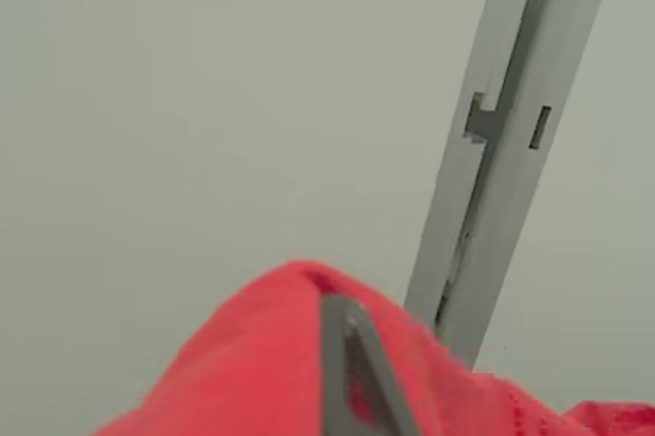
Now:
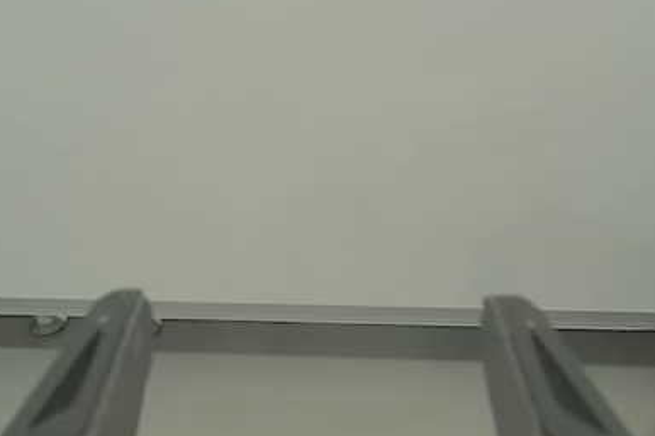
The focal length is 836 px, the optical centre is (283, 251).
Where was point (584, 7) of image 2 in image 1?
[203, 251]
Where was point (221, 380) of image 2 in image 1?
out of view
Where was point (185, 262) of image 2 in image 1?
out of view
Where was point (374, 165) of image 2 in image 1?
out of view
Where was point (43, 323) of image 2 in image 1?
out of view
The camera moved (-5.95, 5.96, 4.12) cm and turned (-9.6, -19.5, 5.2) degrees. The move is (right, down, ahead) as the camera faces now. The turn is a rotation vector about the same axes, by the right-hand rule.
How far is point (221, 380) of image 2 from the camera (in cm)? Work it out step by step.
Same point in image 1: out of view, so can't triangulate
Depth by eye ≈ 81.1 cm
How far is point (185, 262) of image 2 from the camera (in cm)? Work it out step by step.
Same point in image 1: out of view, so can't triangulate
Depth by eye ≈ 75.8 cm
